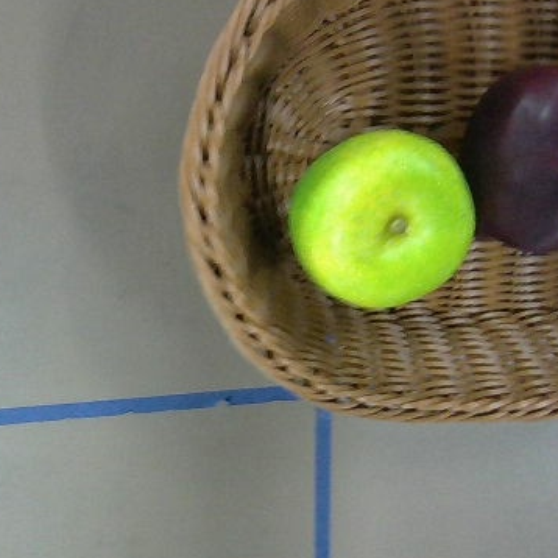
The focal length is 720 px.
**Relative to the green apple, is the camera's pointing error a rightward one?**
No

**If a pan meant to centre the green apple went the wrong way, which edge of the view would the green apple drift toward, right or left?**
Right

